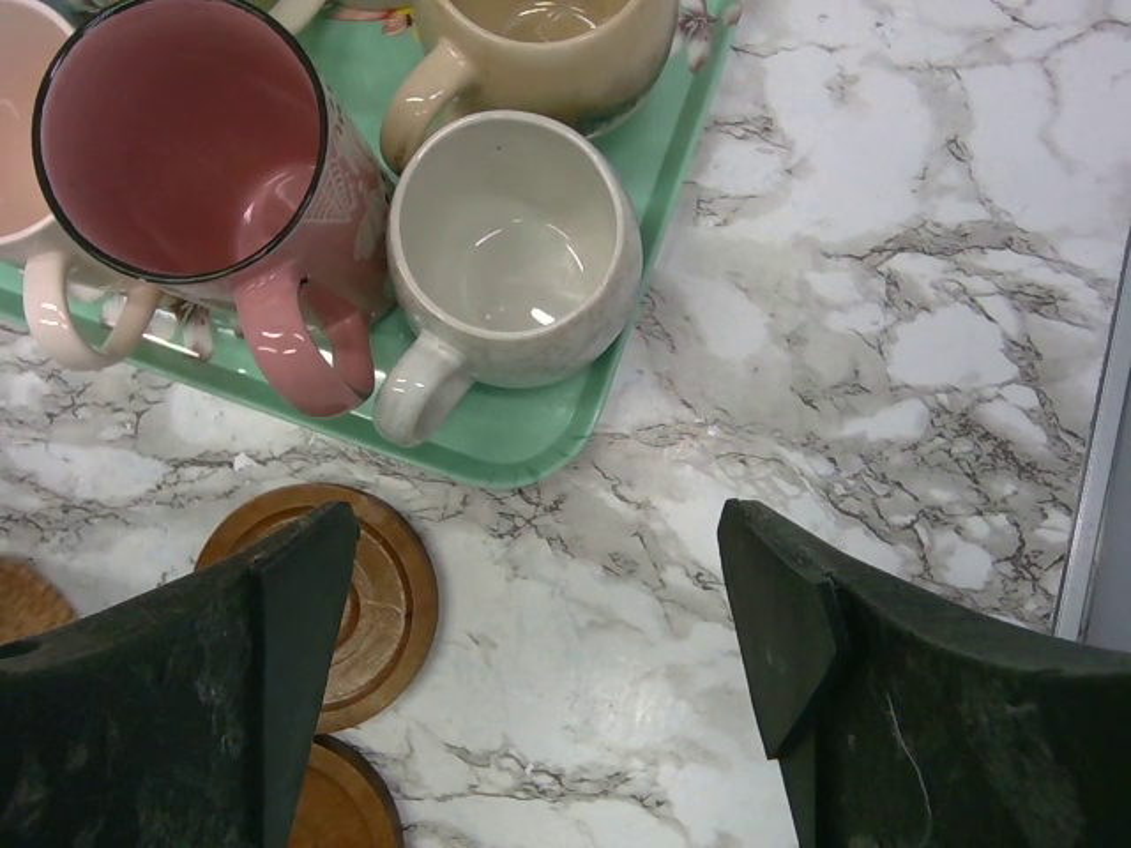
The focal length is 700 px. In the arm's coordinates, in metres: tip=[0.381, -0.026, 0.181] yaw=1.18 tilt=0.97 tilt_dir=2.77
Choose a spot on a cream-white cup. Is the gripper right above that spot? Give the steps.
Cream-white cup: pixel (516, 257)
Going straight down, the gripper lands at: (557, 499)
Gap right in the picture ≈ -0.017 m
Gap up in the picture ≈ 0.107 m
Picture right, in the arm's axes = (cos(yaw), sin(yaw)) = (cos(1.18), sin(1.18)) = (0.381, 0.925)
Picture up, in the arm's axes = (-sin(yaw), cos(yaw)) = (-0.925, 0.381)
Move = gap right × picture right + gap up × picture up = -0.017 × (0.381, 0.925) + 0.107 × (-0.925, 0.381) = (-0.105, 0.025) m
New position = tip + move = (0.381, -0.026) + (-0.105, 0.025) = (0.276, -0.001) m
Distance to move = √((-0.105)² + 0.025²) = 0.108 m
Lined up (within 0.02 m)? 0.108 ≥ 0.02, so no
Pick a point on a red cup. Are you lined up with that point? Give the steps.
Red cup: pixel (202, 163)
Going straight down, the gripper lands at: (557, 499)
Gap right in the picture ≈ -0.131 m
Gap up in the picture ≈ 0.128 m
Picture right, in the arm's axes = (cos(yaw), sin(yaw)) = (cos(1.18), sin(1.18)) = (0.381, 0.925)
Picture up, in the arm's axes = (-sin(yaw), cos(yaw)) = (-0.925, 0.381)
Move = gap right × picture right + gap up × picture up = -0.131 × (0.381, 0.925) + 0.128 × (-0.925, 0.381) = (-0.168, -0.072) m
New position = tip + move = (0.381, -0.026) + (-0.168, -0.072) = (0.213, -0.098) m
Distance to move = √((-0.168)² + (-0.072)²) = 0.183 m
Lined up (within 0.02 m)? 0.183 ≥ 0.02, so no
